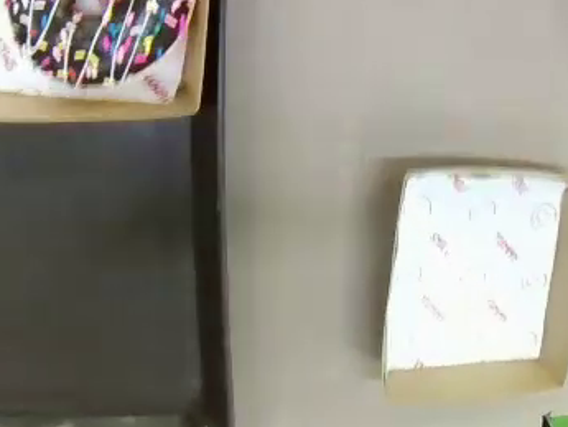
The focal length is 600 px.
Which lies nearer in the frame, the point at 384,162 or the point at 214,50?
the point at 214,50

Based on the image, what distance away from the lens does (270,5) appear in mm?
311

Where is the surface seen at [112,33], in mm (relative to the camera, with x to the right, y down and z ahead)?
(-81, -83, 262)

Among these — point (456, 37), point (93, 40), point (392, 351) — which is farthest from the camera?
point (392, 351)

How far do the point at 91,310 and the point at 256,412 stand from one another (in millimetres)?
123

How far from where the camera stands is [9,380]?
34.9 cm

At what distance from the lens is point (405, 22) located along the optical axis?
319 mm

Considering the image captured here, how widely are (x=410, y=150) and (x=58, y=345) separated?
0.796ft

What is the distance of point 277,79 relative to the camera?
1.054 ft

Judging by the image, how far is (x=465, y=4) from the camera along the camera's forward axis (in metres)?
0.32

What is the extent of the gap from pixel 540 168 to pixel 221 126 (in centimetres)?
19.7

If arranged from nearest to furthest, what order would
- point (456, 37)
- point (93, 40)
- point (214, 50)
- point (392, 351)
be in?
1. point (93, 40)
2. point (214, 50)
3. point (456, 37)
4. point (392, 351)

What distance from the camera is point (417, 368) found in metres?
0.37

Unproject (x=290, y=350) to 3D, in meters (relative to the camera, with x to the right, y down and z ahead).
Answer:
(0.003, 0.084, 0.362)

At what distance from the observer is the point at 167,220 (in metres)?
0.33

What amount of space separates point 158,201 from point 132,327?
7.9 centimetres

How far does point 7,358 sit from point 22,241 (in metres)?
0.08

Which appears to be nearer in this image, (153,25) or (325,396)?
(153,25)

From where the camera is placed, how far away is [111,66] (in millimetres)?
268

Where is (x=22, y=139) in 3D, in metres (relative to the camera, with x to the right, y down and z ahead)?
(-0.148, -0.043, 0.313)

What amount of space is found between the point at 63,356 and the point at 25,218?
8.9 centimetres

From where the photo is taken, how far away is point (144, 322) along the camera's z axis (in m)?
0.35
